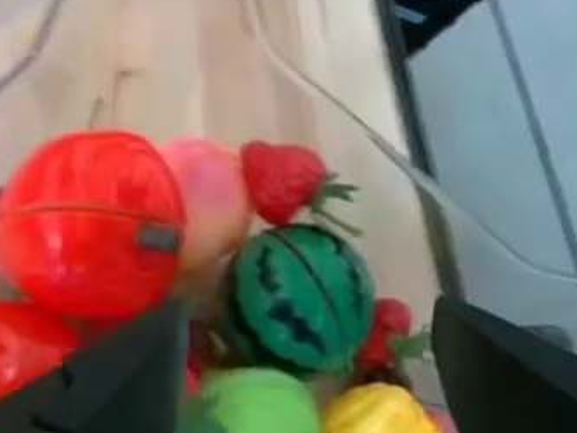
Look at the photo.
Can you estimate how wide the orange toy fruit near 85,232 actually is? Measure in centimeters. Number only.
5.3
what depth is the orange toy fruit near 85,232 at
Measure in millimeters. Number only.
157
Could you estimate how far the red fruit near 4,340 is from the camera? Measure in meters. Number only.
0.156
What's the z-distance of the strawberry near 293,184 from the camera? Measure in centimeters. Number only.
20.9
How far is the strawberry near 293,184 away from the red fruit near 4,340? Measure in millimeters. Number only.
110
